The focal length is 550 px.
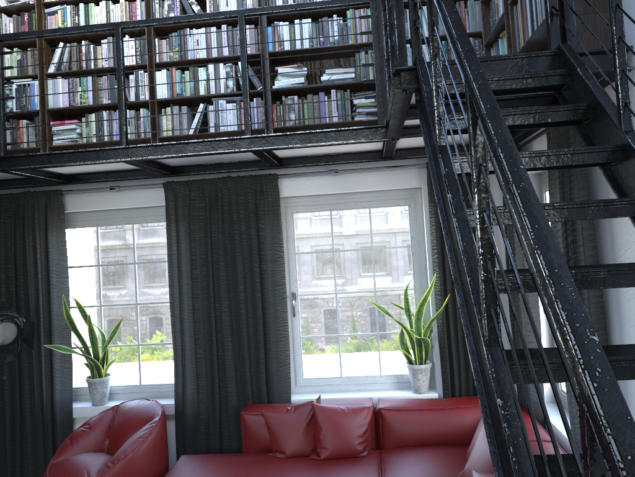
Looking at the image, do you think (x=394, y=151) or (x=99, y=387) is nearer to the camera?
(x=394, y=151)

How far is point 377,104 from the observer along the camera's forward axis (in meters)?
3.44

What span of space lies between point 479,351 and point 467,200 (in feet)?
9.82

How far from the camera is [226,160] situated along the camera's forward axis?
14.2ft

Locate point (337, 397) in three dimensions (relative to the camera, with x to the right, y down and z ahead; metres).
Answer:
(0.16, 1.41, 4.28)

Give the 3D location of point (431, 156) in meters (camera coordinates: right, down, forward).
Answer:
(0.42, -0.22, 2.00)

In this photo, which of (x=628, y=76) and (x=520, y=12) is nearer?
(x=628, y=76)

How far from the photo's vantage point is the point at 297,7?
139 inches

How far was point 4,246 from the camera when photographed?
14.8 ft

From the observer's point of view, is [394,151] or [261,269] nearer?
[394,151]

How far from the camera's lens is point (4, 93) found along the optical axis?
3.72m

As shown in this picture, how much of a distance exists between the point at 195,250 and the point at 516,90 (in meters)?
2.89

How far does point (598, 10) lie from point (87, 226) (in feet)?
13.4

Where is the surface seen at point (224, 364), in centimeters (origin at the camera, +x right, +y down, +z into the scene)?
(-73, 116, 429)

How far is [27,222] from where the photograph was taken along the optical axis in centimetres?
453

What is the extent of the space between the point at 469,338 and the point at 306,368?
3.26 metres

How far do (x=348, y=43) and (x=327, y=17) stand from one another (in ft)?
0.85

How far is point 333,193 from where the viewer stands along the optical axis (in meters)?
4.48

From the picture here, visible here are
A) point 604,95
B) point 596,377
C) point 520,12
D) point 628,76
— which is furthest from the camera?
point 520,12

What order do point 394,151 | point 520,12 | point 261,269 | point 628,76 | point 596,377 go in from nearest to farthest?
1. point 596,377
2. point 628,76
3. point 520,12
4. point 394,151
5. point 261,269

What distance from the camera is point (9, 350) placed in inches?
149

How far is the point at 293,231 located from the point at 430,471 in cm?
206

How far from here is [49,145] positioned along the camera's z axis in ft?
14.3
